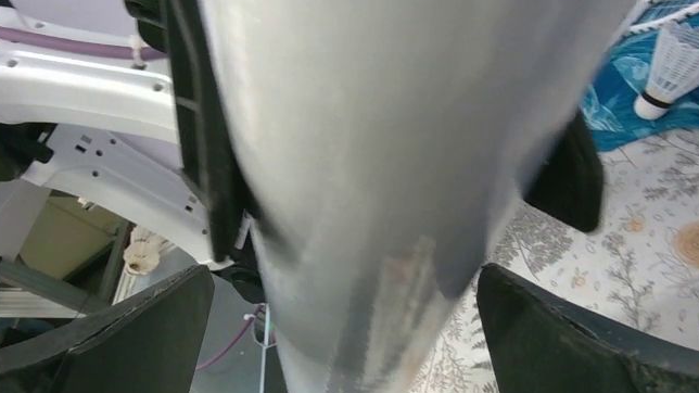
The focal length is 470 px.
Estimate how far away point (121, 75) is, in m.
0.282
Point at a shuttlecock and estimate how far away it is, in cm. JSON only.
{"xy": [694, 55], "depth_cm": 36.7}
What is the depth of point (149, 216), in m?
0.420
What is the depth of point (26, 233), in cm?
203.6
